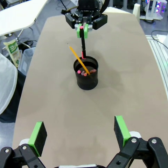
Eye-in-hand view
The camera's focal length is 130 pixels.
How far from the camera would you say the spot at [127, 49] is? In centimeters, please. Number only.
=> 57.2
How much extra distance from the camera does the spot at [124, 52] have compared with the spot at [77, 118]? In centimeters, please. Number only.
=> 13.3
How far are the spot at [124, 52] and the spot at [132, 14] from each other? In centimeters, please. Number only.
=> 40.2
